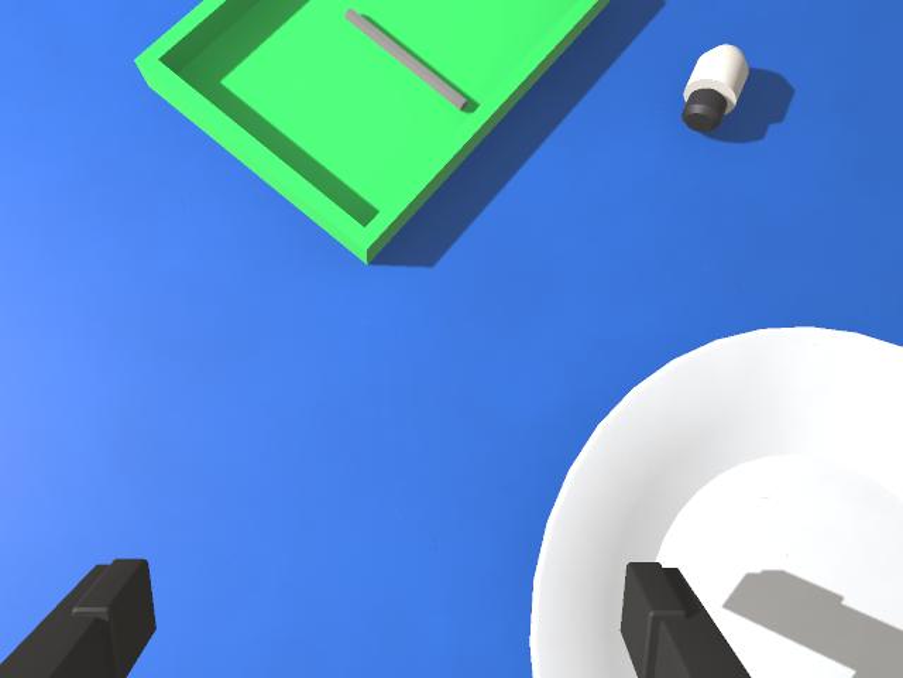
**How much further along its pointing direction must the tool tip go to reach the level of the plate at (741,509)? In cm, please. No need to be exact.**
12 centimeters

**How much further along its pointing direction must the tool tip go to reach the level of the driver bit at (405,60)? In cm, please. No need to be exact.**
20 centimeters

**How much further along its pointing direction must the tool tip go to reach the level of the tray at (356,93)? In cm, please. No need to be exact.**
19 centimeters

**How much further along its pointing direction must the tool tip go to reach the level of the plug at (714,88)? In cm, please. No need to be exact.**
19 centimeters

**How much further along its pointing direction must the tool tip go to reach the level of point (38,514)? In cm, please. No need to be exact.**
10 centimeters

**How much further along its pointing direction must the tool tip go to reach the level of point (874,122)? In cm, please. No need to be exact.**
22 centimeters

